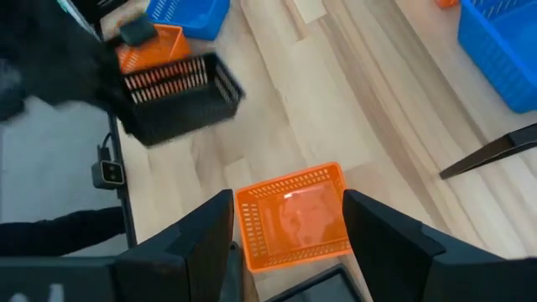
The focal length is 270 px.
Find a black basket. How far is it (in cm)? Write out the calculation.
Location: (187, 93)
Endpoints: (174, 61), (192, 130)
Span in the image = sqrt((192 - 174)^2 + (130 - 61)^2) = 71 px
Actual span ≈ 8.8 cm
Distance = focal length * actual span / span in the image = 270 * 8.8 / 71 = 33.5 cm
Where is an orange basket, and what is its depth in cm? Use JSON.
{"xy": [289, 206], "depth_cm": 41.9}
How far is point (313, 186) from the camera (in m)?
0.41
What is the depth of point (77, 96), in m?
0.26
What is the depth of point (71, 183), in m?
1.63
